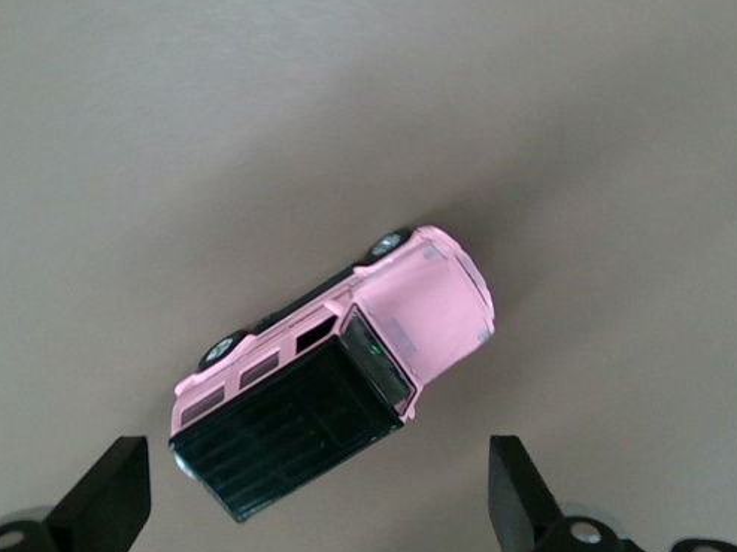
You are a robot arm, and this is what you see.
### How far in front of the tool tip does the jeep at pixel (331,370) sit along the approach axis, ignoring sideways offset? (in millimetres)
30 mm.

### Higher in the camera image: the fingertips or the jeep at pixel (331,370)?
The jeep at pixel (331,370).

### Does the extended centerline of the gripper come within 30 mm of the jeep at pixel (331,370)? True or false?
True.

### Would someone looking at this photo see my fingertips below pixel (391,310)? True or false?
True.

